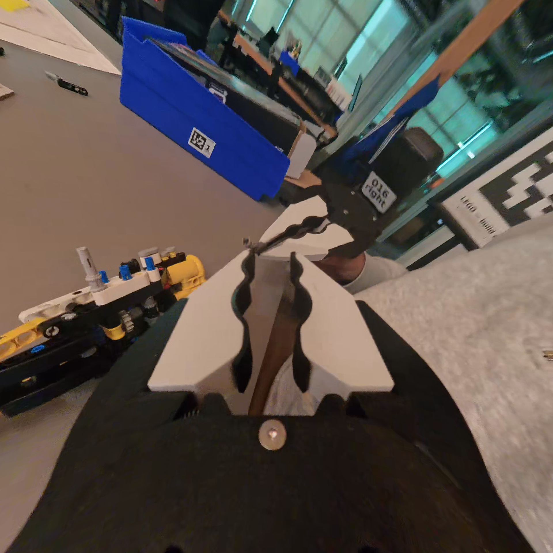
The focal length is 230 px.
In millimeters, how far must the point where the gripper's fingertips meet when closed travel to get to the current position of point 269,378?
154

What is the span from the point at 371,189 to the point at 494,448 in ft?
0.78

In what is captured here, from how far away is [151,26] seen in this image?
0.35m

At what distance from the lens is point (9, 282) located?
159 mm

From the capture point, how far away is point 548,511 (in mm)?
111

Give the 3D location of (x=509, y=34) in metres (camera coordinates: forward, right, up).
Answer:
(2.573, 2.589, 2.688)

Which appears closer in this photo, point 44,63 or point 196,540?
point 196,540

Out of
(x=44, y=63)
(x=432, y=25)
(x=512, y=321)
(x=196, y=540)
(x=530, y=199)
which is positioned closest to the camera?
(x=196, y=540)

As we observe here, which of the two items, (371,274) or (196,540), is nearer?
(196,540)

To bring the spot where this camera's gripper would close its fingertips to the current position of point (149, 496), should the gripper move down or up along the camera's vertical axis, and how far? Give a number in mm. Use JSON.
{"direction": "down", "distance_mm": 54}

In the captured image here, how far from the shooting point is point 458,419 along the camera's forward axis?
0.06m

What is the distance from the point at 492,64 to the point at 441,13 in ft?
4.34

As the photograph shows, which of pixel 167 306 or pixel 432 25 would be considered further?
pixel 432 25

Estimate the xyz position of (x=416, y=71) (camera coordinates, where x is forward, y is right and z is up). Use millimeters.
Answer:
(4509, 2712, 3977)

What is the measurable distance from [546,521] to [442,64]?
2.97m

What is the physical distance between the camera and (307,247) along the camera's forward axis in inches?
8.08

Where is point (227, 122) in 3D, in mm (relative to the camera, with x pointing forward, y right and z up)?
(365, -77, 242)

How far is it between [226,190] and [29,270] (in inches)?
11.73

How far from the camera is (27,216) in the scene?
0.19 meters

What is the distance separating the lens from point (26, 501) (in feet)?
0.37

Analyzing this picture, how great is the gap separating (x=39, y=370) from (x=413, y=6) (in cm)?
676.5

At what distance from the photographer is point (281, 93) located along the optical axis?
1.39 meters

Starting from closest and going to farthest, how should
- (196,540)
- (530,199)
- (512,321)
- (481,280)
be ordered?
1. (196,540)
2. (512,321)
3. (481,280)
4. (530,199)

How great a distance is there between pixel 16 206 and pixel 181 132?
0.27 metres

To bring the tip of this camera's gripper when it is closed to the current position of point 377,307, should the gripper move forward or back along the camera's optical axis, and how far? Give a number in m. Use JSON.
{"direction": "forward", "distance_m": 0.099}

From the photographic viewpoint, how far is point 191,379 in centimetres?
6.5

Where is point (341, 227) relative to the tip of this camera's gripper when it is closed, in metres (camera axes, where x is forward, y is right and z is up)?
(0.092, 0.069, 0.038)
